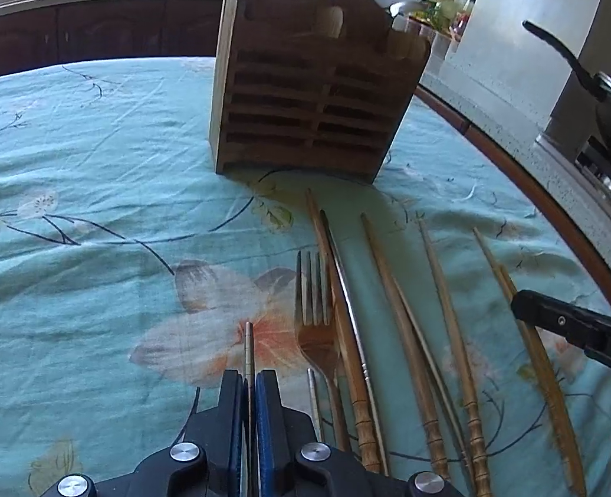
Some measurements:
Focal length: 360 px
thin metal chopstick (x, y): (249,346)
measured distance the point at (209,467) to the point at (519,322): 259 millimetres.
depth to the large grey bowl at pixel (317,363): Large grey bowl not found.
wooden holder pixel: (313,104)
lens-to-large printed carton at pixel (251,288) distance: No large printed carton in this image.
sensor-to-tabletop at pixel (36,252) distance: 174 millimetres.
